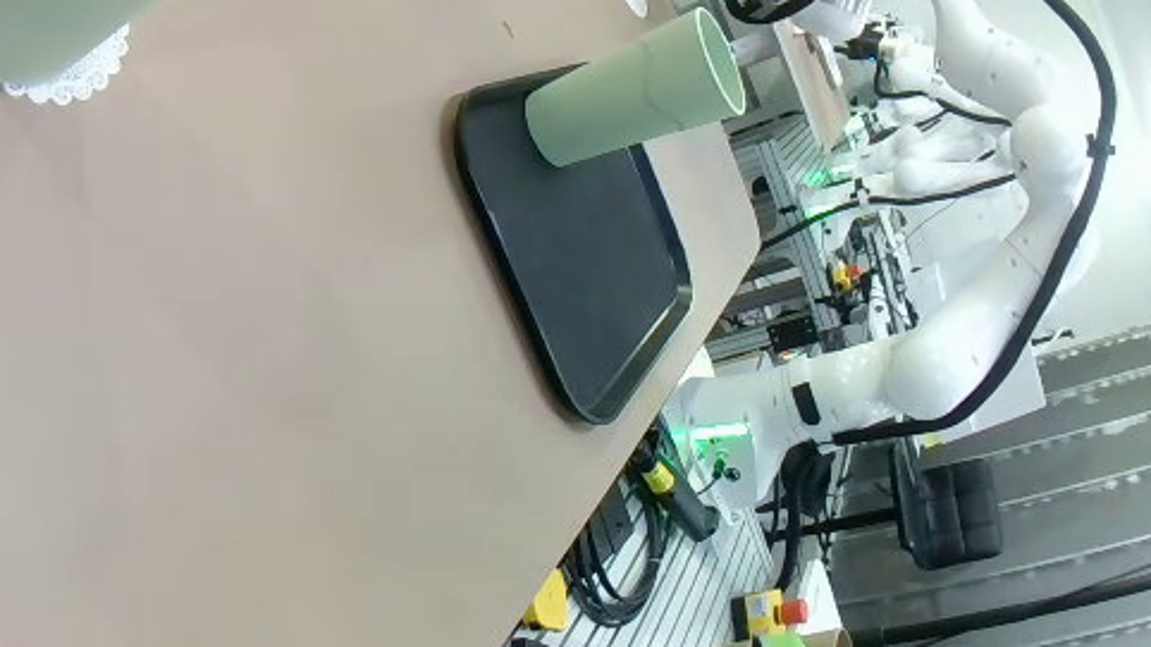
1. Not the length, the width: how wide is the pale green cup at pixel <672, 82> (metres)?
approx. 0.069 metres
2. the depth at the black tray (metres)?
approx. 0.707 metres
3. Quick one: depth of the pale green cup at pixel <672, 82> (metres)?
approx. 0.582 metres
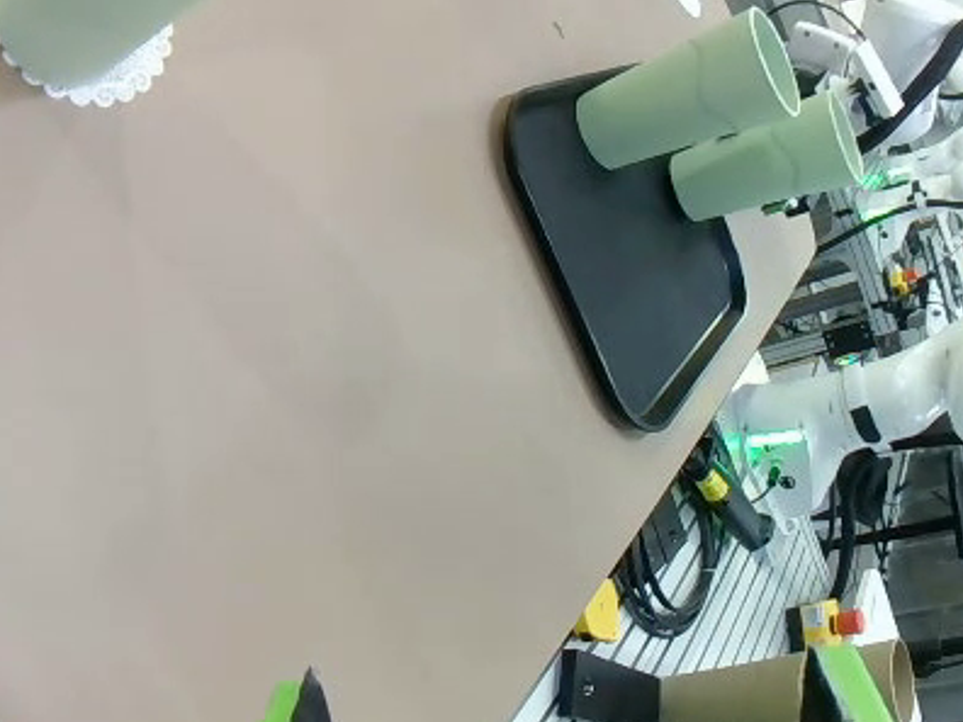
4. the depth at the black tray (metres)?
approx. 0.711 metres
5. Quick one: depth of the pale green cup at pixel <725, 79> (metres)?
approx. 0.581 metres
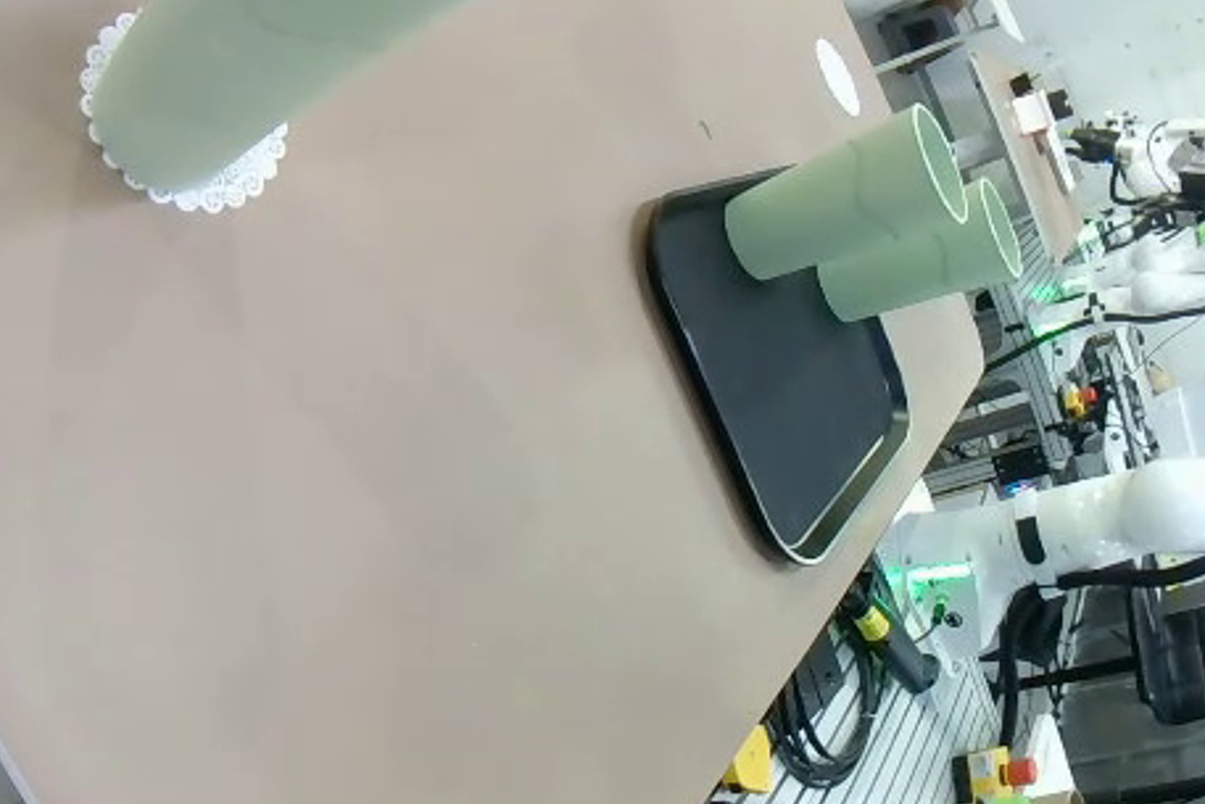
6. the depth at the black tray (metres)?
approx. 0.704 metres
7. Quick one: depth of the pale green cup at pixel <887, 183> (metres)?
approx. 0.580 metres
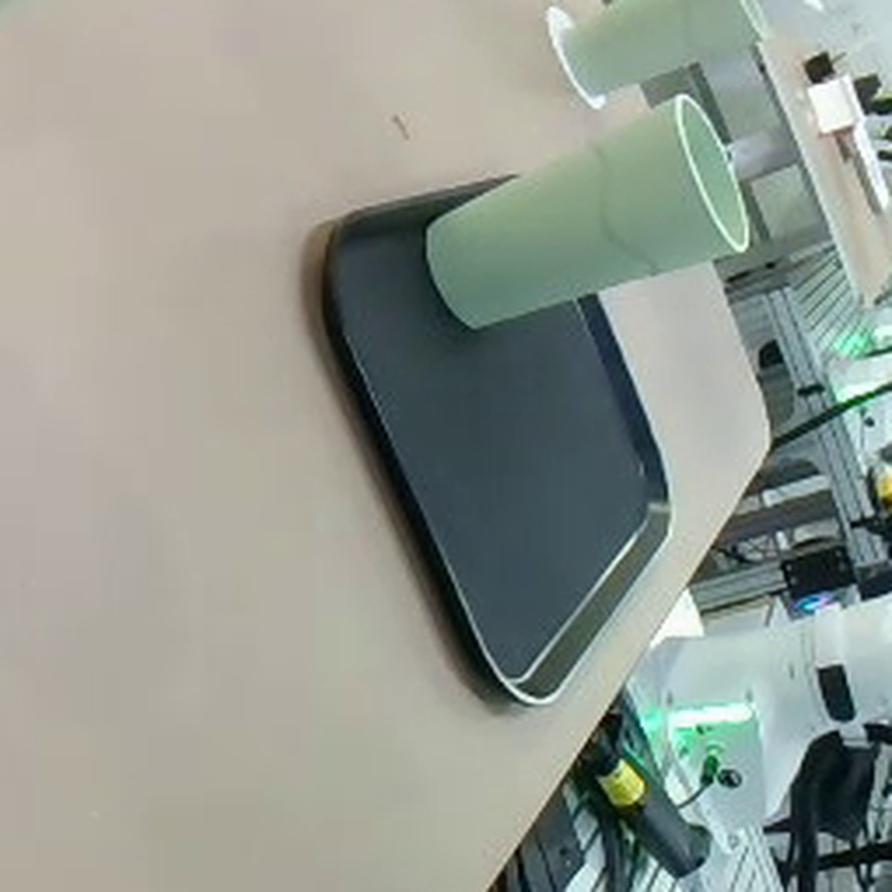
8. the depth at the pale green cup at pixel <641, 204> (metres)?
approx. 0.582 metres
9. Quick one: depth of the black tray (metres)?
approx. 0.705 metres
